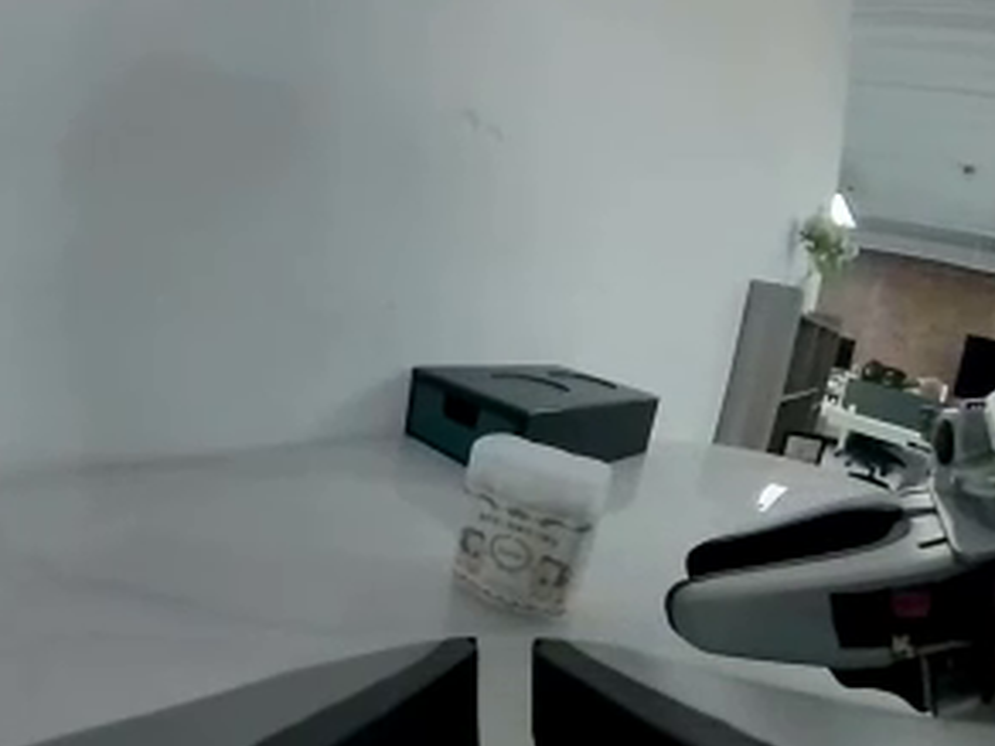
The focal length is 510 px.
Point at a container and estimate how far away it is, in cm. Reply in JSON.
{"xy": [533, 519], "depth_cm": 24.4}
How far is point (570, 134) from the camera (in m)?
0.570
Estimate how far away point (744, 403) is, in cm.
124.0
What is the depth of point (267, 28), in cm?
30.5
